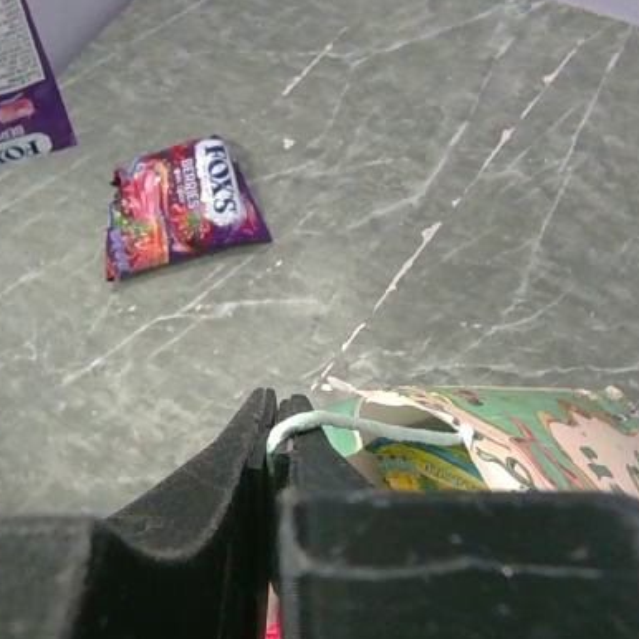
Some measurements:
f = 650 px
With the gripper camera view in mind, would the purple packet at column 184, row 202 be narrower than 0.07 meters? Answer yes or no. No.
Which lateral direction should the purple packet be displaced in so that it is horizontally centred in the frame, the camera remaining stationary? right
